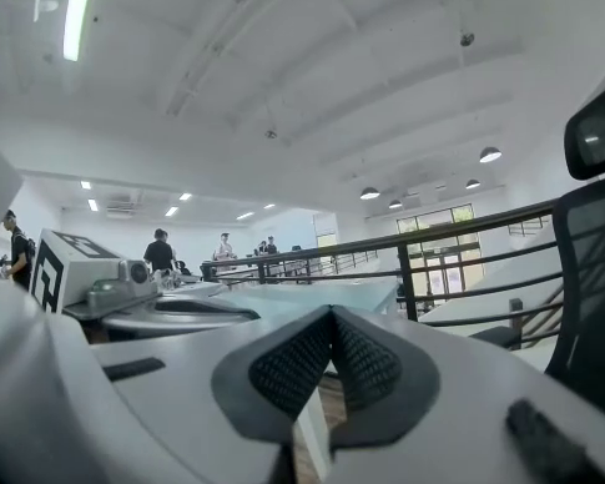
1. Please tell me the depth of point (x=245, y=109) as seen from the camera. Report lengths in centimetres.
289.6 centimetres from the camera.
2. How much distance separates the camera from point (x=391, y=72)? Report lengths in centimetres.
The camera is 215.0 centimetres from point (x=391, y=72).
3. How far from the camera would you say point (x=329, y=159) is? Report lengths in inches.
Somewhere near 194.4 inches.
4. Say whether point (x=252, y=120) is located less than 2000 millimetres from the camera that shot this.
No
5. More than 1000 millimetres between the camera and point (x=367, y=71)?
Yes
